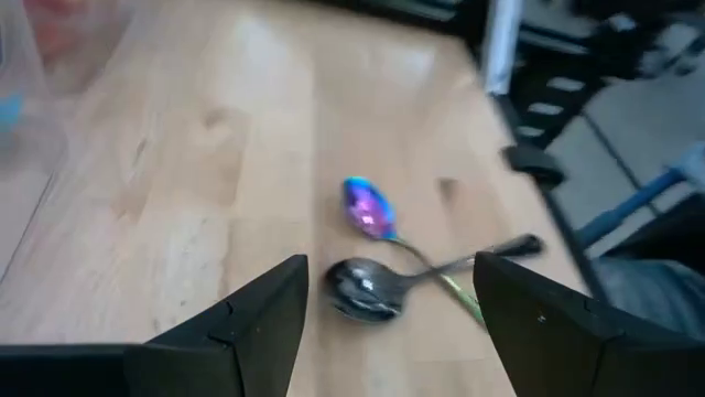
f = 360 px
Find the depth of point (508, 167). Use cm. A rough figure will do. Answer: 30 cm
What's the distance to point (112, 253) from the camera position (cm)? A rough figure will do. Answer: 17 cm
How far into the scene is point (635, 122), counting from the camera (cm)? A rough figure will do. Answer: 230 cm
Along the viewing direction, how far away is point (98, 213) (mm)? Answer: 184 mm
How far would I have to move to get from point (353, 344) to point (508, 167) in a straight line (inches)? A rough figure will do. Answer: 8 in
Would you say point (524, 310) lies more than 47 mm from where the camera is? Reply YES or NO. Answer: YES
